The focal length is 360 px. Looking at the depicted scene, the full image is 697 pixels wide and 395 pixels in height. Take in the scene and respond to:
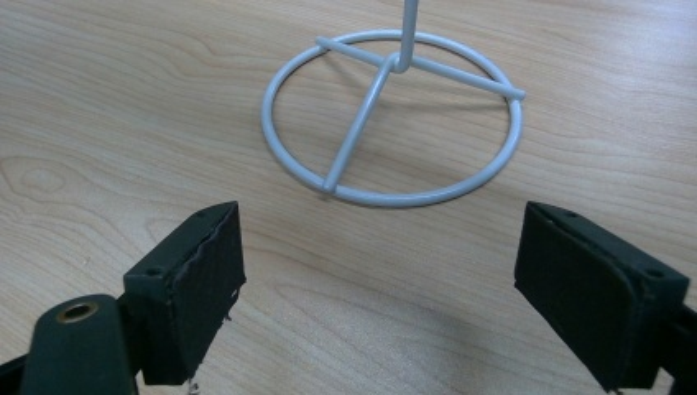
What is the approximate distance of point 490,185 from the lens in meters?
0.16

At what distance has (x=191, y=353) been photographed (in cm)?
6.8

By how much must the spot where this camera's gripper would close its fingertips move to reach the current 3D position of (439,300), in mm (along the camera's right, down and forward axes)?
(25, 31, 18)

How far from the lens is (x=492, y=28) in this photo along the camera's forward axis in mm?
236

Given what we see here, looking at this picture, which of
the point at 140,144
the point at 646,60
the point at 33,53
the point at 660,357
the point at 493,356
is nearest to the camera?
the point at 660,357

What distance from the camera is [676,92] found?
0.626 ft

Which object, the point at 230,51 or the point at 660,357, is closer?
the point at 660,357

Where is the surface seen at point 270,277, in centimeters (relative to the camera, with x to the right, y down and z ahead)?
(-3.0, 3.1, 13.8)

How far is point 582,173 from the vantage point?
16.1 cm

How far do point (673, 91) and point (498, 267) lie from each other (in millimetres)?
155

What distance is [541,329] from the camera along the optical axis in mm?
123

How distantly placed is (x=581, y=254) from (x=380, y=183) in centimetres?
9.6

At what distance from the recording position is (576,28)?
0.23 meters

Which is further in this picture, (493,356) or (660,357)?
(493,356)

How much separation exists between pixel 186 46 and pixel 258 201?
0.476 feet

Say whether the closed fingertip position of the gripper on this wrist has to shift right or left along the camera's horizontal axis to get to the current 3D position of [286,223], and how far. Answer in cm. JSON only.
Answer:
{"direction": "left", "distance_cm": 3.5}

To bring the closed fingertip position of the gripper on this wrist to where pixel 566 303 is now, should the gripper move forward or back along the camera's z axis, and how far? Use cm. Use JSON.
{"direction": "back", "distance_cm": 3.3}

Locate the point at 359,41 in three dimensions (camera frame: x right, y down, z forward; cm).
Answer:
(0.7, -10.1, 23.2)

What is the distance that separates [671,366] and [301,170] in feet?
0.44

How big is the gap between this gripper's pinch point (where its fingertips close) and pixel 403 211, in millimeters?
44

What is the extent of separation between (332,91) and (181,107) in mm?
85

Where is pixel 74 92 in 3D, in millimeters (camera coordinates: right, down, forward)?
(-163, -62, 212)

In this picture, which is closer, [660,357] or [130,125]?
[660,357]

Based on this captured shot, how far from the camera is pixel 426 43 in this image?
0.23m

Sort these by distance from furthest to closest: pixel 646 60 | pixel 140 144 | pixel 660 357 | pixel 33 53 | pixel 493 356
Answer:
pixel 33 53 → pixel 646 60 → pixel 140 144 → pixel 493 356 → pixel 660 357

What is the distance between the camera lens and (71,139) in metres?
0.19

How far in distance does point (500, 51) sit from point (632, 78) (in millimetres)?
72
